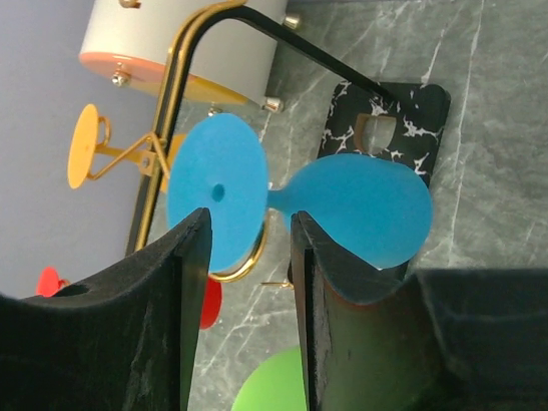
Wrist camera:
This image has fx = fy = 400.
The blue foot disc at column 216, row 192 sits 1.9 inches from the gripper's fingertips.
